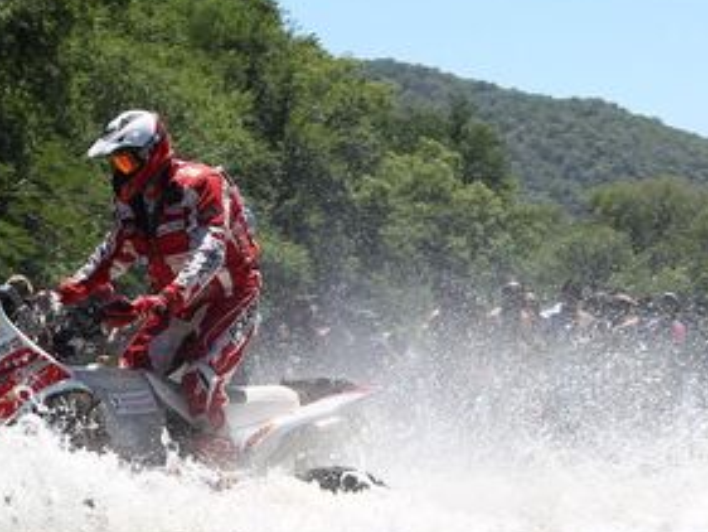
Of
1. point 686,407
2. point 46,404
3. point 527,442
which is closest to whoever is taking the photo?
point 46,404

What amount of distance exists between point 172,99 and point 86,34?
42.7 feet

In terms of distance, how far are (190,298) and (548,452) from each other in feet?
17.1

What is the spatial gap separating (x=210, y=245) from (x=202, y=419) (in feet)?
3.02

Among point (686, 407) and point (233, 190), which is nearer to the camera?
point (233, 190)

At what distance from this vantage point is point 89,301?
13.4m

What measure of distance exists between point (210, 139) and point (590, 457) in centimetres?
5189

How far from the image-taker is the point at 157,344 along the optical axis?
13.4 metres

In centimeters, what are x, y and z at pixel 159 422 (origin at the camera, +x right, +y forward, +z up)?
(-99, 1327, -80)

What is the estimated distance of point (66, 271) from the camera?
166 feet

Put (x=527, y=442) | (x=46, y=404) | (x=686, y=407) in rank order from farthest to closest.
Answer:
(x=686, y=407), (x=527, y=442), (x=46, y=404)

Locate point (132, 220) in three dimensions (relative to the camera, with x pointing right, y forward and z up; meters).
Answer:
(-1.17, 13.71, 0.24)

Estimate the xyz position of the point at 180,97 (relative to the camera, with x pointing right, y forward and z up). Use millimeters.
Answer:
(-4441, 66013, 4325)

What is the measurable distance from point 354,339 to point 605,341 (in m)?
2.86

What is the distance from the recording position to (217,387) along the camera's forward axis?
1358 centimetres

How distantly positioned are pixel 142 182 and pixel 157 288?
0.81 metres

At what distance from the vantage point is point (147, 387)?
1329 cm

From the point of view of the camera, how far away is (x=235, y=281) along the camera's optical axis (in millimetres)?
13646

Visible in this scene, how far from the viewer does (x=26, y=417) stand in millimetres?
12685

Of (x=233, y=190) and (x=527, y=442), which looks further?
(x=527, y=442)

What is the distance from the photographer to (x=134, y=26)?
71.2 meters

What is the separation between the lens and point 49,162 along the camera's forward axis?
49.4 meters

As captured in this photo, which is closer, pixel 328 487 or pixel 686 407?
pixel 328 487
